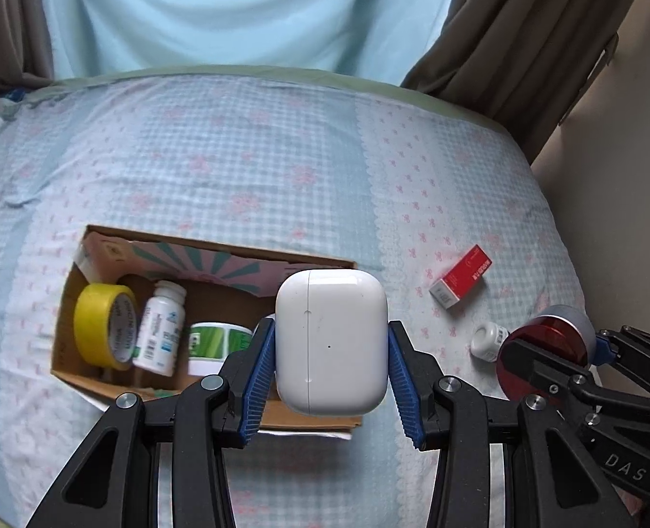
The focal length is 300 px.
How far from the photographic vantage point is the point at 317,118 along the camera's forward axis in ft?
1.736

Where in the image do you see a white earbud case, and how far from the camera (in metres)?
(331, 340), 0.115 metres

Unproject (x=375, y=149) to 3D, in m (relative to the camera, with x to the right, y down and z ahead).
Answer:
(0.094, -0.214, 0.523)

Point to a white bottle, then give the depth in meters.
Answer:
[159,325], 0.285 meters

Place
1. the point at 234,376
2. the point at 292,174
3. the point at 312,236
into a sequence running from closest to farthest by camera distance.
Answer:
the point at 234,376 → the point at 312,236 → the point at 292,174

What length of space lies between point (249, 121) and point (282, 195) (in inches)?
7.14

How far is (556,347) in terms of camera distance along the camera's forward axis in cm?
11.9

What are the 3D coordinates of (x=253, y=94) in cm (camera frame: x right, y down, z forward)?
(-14.9, -34.5, 52.8)

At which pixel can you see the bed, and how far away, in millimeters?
[283,173], 458 millimeters

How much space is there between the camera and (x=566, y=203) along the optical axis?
67.3 cm

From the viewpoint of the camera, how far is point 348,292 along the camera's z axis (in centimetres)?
12.1

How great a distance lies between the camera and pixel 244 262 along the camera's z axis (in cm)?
30.1

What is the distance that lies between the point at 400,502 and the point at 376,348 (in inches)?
12.92

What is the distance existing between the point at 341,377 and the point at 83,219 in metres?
0.474

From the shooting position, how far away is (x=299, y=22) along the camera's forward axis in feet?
2.138

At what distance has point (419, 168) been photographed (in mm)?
525

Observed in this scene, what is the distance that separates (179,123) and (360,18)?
0.611m

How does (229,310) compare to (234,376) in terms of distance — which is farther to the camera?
(229,310)

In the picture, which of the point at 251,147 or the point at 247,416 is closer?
the point at 247,416

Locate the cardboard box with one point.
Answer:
(90, 382)

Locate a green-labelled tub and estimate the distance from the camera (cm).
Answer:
(218,343), 27.4 cm

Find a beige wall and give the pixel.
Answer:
(637, 173)

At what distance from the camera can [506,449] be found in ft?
0.222
